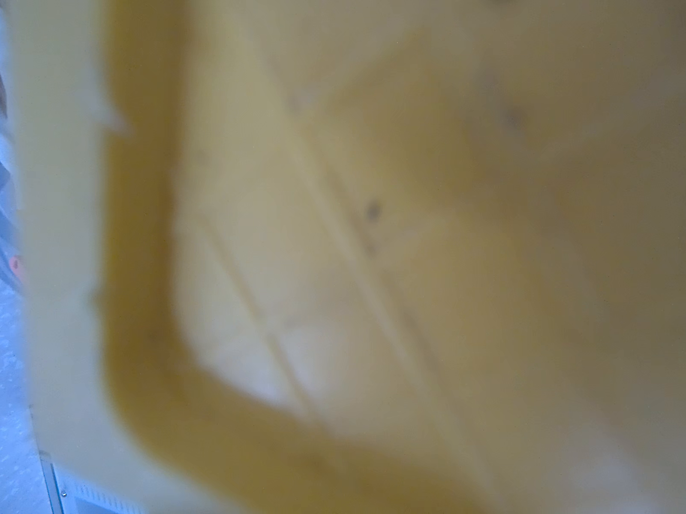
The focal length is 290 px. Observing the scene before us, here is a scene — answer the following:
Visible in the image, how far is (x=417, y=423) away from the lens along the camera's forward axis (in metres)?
0.081

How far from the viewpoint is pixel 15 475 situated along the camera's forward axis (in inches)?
17.49

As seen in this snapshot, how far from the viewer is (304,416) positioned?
0.297 ft

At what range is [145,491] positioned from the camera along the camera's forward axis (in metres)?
0.097

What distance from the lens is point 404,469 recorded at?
8.4 cm

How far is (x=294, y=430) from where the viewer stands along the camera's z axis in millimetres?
91

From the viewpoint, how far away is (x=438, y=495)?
0.059 meters

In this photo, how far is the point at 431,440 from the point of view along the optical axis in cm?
8.0

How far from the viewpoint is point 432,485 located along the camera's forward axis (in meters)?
0.062
